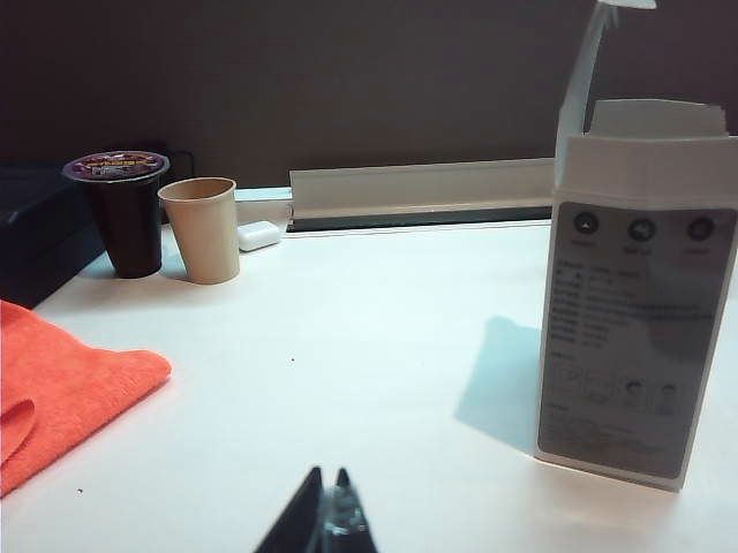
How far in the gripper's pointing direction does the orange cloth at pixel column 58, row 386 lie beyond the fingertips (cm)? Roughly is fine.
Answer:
About 22 cm, forward only.
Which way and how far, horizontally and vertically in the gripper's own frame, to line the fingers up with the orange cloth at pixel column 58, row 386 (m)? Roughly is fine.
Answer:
Go 0.22 m to the left and 0.17 m down.
